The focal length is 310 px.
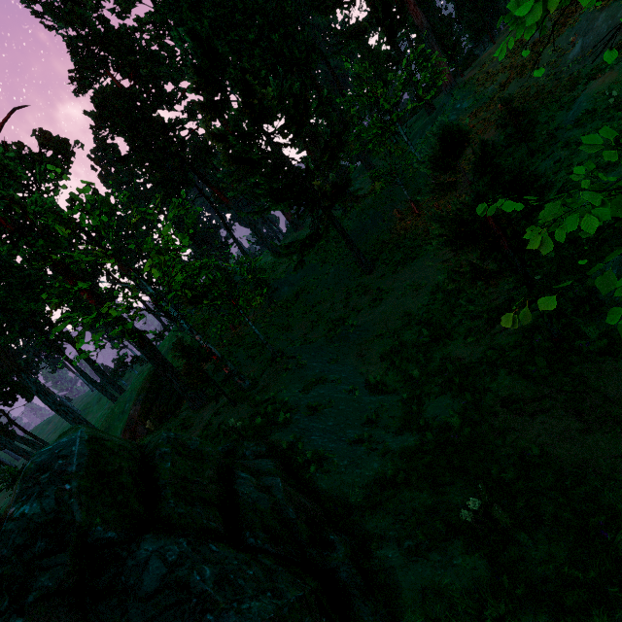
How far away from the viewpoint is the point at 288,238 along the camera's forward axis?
4378 cm

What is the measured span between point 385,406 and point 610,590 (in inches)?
259

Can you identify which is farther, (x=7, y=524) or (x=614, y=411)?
(x=614, y=411)

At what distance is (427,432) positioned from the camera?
7211 millimetres

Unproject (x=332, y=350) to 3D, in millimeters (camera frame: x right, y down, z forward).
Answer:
(1116, 2008, 15867)

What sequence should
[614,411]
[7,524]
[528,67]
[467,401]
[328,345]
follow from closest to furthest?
[7,524]
[614,411]
[467,401]
[328,345]
[528,67]

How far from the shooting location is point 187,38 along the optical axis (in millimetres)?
15555

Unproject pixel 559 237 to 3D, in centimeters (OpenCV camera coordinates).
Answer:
(183, -54, 229)

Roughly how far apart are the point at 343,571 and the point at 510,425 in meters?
4.51

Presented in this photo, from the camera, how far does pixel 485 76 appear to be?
2702cm

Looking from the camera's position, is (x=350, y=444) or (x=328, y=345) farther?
(x=328, y=345)

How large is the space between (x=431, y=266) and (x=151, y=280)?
47.9 ft

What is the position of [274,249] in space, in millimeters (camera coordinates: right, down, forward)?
(-4669, -7906, 39844)

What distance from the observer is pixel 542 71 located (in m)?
3.55

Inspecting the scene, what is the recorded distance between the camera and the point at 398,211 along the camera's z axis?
78.7ft

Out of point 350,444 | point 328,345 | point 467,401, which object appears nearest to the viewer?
point 467,401

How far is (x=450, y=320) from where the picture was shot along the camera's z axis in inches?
504

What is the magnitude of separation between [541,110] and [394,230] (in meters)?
10.7

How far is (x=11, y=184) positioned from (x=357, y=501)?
22837 millimetres

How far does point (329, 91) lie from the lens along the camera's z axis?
138ft

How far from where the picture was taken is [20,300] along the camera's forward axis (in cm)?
3316

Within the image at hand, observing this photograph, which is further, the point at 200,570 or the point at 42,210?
the point at 42,210

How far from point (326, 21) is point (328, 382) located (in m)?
89.5
